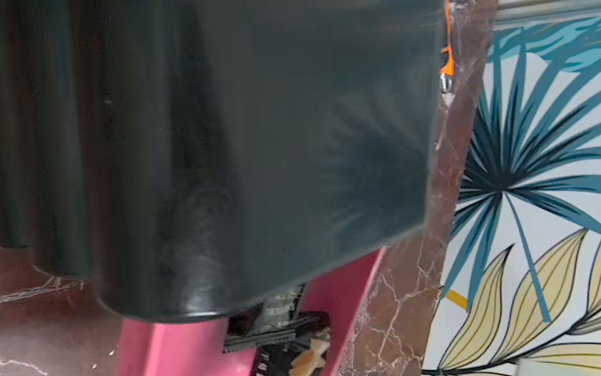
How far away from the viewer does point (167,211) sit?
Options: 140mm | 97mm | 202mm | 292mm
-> 140mm
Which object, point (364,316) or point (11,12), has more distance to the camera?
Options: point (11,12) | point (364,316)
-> point (364,316)
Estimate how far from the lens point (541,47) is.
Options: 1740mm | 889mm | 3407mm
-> 889mm
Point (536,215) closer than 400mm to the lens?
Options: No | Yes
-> No
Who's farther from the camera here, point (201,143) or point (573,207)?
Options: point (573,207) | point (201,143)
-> point (573,207)
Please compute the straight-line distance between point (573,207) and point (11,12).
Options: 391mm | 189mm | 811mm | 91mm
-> 811mm
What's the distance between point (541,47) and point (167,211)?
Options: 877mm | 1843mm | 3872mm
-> 877mm
